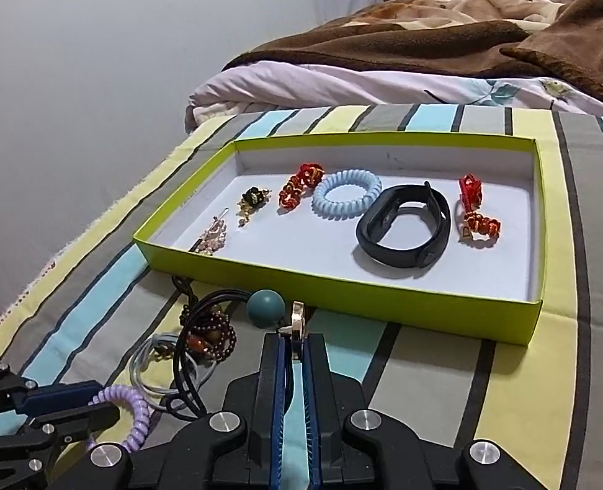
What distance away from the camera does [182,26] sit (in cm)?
129.6

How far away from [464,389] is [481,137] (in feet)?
0.598

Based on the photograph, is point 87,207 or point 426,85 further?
point 87,207

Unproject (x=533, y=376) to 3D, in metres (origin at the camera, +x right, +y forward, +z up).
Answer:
(0.109, 0.147, -0.060)

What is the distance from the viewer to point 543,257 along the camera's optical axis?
0.528 ft

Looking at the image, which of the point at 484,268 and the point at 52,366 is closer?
the point at 484,268

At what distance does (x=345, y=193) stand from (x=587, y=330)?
201 millimetres

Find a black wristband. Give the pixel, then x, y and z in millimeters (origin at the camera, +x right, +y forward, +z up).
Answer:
(407, 231), at (70, 244, 9)

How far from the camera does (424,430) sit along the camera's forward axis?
0.147 meters

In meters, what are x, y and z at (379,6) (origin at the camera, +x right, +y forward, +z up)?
(0.242, 0.984, 0.727)

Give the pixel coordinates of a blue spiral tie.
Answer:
(345, 194)

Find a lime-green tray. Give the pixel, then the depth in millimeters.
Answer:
[354,302], 197 millimeters

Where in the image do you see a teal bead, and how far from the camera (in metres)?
[265,305], 0.128 metres

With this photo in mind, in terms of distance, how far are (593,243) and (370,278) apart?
5.82 inches

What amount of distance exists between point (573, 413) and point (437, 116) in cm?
30.6

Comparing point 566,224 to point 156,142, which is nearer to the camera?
point 566,224

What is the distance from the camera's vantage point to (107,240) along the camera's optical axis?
1.171 feet

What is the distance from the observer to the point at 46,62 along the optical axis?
0.969m

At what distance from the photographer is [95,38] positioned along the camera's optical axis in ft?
3.498

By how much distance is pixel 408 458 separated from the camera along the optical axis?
65mm

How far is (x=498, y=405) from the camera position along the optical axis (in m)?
0.143
